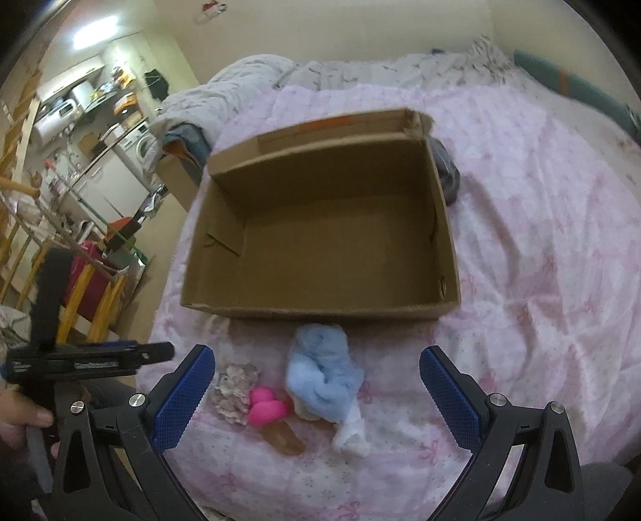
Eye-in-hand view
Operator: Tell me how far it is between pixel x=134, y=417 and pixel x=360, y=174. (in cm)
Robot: 31.1 centimetres
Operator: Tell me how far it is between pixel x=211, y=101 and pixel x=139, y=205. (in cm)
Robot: 228.5 centimetres
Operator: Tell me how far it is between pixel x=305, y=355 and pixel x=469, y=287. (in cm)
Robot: 20.2 centimetres
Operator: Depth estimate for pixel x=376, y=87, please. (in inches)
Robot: 25.2 inches
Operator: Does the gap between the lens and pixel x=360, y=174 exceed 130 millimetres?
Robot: Yes
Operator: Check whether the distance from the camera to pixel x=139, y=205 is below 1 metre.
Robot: No
